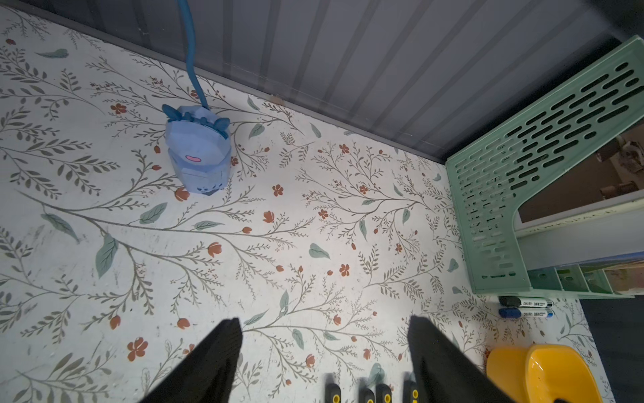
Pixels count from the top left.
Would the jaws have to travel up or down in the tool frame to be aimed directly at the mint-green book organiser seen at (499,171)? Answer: It's down.
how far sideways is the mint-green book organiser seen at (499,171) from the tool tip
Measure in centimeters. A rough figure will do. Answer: About 30 centimetres right.
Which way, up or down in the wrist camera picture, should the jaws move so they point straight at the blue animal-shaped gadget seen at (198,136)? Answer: Direction: up.
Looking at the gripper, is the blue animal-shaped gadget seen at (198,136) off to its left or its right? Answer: Hmm, left.
